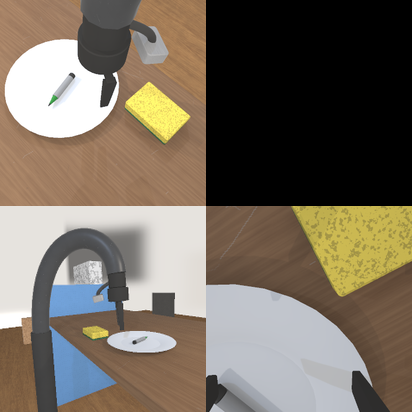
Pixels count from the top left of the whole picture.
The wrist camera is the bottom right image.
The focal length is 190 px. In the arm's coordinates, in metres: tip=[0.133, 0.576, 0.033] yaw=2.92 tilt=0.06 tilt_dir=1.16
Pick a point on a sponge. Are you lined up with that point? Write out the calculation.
Sponge: pixel (382, 209)
Going straight down, the gripper lands at: (290, 347)
Error right in the image ≈ 0.060 m
Error up in the image ≈ 0.104 m
Image right, in the arm's axes = (cos(yaw), sin(yaw)) = (cos(2.92), sin(2.92)) = (-0.976, 0.220)
Image up, in the arm's axes = (-sin(yaw), cos(yaw)) = (-0.220, -0.976)
Move = error right × image right + error up × image up = 0.060 × (-0.976, 0.220) + 0.104 × (-0.220, -0.976) = (-0.081, -0.088) m
New position = tip + move = (0.133, 0.576) + (-0.081, -0.088) = (0.052, 0.488) m
Length of the move = √((-0.081)² + (-0.088)²) = 0.120 m
Lined up (within 0.02 m)? 0.120 ≥ 0.02, so no
